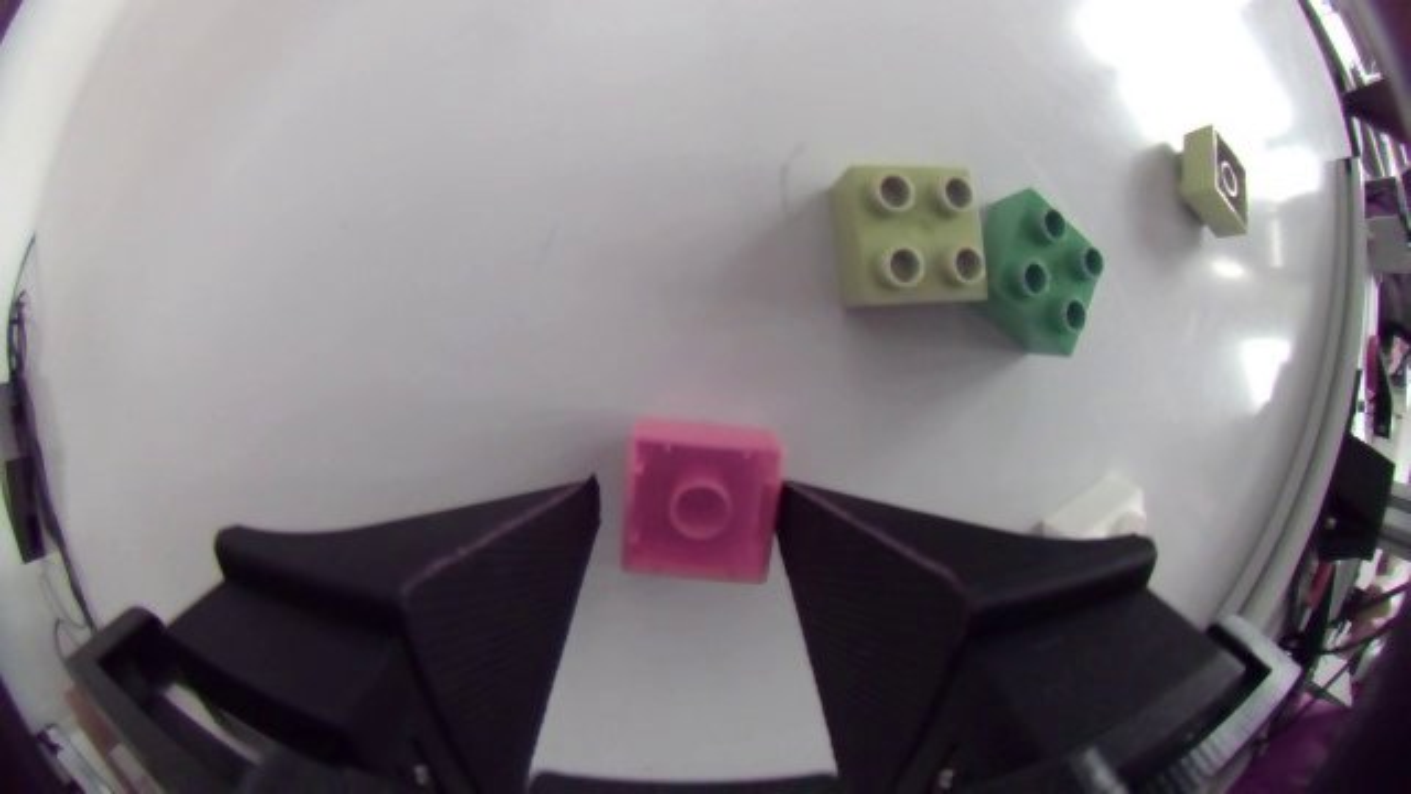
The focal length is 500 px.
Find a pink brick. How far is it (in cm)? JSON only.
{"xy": [702, 466], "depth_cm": 9.9}
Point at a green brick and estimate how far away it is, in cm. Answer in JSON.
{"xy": [909, 232], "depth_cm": 9.8}
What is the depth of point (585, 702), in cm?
12.8
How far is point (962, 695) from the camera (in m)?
0.040
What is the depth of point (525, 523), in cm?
7.4
